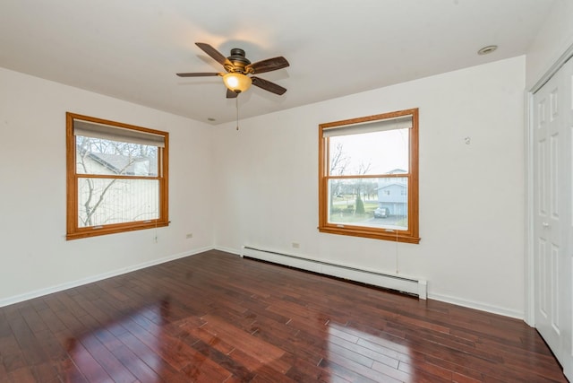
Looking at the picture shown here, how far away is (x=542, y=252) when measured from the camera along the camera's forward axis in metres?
2.26

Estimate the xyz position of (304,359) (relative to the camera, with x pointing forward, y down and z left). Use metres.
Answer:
(2.01, 1.37, -0.15)

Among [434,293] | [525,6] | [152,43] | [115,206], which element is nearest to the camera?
[525,6]

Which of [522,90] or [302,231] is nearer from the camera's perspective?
[522,90]

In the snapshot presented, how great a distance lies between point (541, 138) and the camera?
7.41ft

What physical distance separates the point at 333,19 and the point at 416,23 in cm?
73

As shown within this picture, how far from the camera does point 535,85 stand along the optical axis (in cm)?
231

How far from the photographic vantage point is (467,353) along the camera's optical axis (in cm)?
206

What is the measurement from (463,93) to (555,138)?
1131 mm

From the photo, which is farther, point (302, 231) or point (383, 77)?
point (302, 231)

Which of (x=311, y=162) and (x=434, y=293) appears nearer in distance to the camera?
(x=434, y=293)

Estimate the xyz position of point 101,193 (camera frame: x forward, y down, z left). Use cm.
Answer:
(384, 3, 290)

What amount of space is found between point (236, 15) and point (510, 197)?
10.7 ft

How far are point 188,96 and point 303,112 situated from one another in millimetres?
1838

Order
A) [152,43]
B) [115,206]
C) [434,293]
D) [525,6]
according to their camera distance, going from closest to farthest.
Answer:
1. [525,6]
2. [152,43]
3. [434,293]
4. [115,206]

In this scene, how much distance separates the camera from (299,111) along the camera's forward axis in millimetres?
4219

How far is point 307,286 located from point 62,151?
388 cm

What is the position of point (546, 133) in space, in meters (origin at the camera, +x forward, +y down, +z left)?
(2.17, -0.51, -2.30)

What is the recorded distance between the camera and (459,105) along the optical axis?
2904 mm

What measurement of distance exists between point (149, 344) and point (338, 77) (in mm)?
3509

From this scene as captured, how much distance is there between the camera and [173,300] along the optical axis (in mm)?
3059

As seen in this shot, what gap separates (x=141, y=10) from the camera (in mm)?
1947

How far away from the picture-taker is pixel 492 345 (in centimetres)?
216
